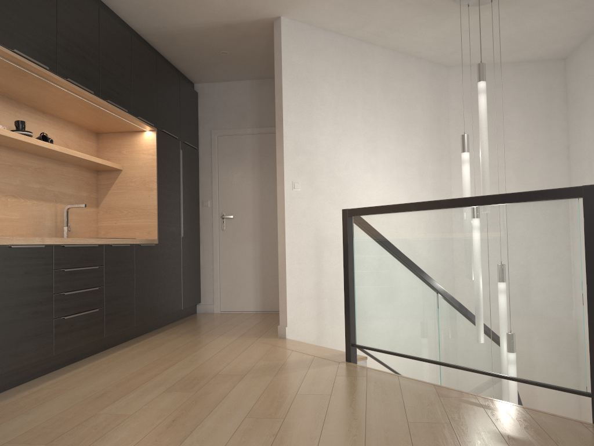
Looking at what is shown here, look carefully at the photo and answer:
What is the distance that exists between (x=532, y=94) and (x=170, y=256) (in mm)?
4197

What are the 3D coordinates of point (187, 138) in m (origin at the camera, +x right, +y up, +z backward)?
(-1.21, 0.93, -5.68)

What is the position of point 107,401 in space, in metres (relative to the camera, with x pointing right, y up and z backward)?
(-0.97, -0.91, -2.61)

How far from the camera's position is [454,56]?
537cm

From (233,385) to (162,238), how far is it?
7.82ft

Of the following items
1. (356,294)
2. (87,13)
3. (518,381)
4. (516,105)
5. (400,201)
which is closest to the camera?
(518,381)

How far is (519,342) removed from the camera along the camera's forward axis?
244 centimetres

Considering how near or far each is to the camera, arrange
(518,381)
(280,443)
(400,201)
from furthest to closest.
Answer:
(400,201), (518,381), (280,443)

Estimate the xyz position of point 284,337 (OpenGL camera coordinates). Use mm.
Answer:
(-103, -941, -4248)

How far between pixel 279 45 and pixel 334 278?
81.4 inches

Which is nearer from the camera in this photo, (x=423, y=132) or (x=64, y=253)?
(x=64, y=253)

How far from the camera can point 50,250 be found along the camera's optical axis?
3198 mm

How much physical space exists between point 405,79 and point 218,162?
2304mm

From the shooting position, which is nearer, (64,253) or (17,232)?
(64,253)

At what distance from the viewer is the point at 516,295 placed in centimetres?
246

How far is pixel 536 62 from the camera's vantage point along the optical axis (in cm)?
557

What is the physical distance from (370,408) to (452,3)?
10.9ft

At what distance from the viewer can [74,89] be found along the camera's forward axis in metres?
3.55

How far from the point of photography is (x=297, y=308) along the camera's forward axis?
170 inches

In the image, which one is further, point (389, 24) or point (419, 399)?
point (389, 24)

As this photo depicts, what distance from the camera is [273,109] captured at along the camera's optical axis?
19.6 feet

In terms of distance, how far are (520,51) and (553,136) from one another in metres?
0.97

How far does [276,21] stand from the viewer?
14.4 feet
